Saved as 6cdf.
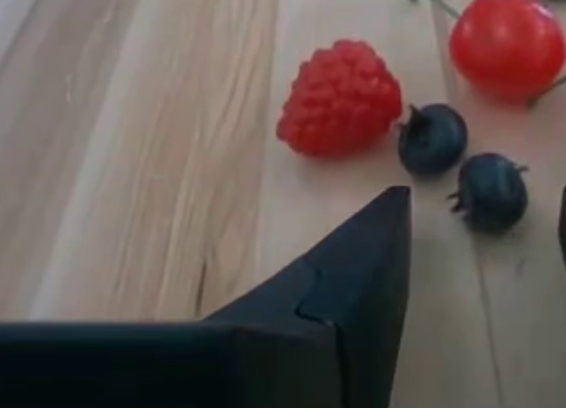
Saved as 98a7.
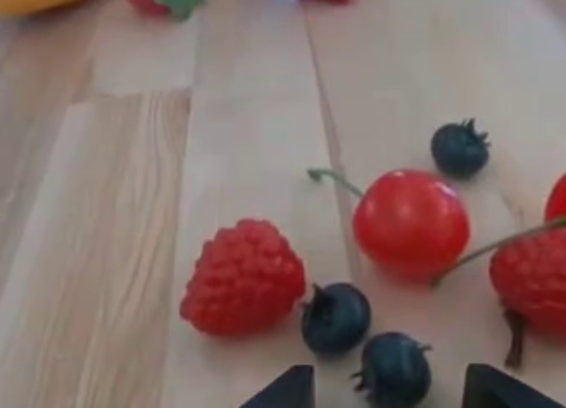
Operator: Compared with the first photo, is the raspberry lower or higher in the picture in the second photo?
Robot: Lower.
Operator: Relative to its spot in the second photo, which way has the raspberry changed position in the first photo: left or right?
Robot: Right.
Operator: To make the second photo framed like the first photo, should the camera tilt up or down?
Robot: Down.
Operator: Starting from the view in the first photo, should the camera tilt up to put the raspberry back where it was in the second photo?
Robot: Yes.
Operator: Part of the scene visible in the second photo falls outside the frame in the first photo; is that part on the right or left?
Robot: Right.
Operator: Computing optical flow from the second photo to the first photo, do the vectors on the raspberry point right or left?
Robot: Right.
